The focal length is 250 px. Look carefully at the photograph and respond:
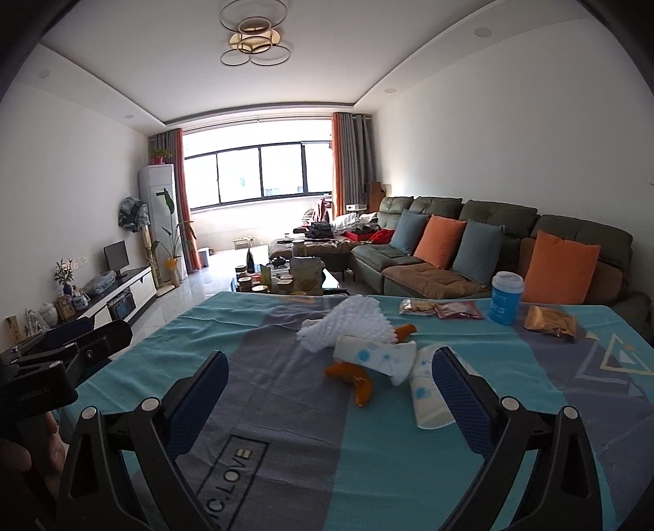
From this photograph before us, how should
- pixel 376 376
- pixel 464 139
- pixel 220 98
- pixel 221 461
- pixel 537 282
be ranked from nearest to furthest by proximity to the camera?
pixel 221 461 < pixel 376 376 < pixel 537 282 < pixel 464 139 < pixel 220 98

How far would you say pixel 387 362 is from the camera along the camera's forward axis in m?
0.235

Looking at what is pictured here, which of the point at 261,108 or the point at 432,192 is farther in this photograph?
the point at 261,108

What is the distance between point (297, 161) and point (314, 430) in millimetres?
5390

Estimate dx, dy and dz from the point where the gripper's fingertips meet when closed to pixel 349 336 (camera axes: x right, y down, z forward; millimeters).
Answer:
(20, 17, 122)

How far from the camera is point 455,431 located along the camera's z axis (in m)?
0.183

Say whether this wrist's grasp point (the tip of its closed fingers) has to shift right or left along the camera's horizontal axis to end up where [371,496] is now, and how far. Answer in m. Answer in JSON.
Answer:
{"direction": "right", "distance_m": 0.031}

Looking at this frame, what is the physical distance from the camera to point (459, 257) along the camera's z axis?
159.4cm

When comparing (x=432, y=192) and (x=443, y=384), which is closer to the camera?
(x=443, y=384)

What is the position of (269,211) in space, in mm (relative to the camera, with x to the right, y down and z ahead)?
(-1253, -1493, 4986)

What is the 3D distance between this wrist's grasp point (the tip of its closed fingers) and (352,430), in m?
0.127

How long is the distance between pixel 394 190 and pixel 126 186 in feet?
12.545

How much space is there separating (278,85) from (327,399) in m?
3.408

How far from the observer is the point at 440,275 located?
1591 mm

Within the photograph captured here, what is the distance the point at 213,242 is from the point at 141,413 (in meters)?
5.432

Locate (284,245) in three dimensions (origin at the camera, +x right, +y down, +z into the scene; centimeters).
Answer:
(-49.3, -42.2, 273.1)

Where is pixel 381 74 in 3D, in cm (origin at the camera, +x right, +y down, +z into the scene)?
(62.8, -250.6, 219.2)

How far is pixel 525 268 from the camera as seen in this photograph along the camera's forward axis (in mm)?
1168

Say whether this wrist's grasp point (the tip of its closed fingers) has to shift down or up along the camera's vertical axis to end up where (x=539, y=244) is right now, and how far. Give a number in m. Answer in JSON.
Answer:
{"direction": "up", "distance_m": 0.247}

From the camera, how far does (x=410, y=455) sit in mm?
169

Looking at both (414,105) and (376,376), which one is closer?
(376,376)

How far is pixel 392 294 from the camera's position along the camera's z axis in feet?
5.922

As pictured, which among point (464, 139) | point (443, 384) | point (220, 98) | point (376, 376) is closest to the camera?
point (443, 384)

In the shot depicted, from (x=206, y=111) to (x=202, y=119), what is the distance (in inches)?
5.92

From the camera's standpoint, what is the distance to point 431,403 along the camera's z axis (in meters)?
0.191

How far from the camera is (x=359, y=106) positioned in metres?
3.189

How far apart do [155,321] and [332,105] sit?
3759mm
